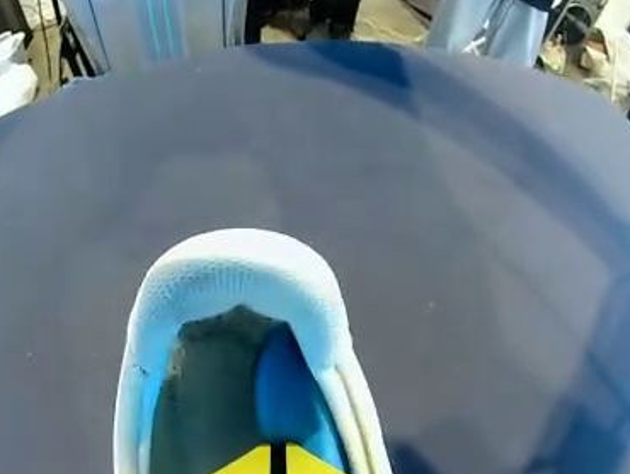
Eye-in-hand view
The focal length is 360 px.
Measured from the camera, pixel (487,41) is 113.6 centimeters away.
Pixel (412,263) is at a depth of 21.5 centimeters.
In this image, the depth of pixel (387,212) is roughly 23.1 centimeters.
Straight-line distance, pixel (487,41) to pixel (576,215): 122.0 centimeters.
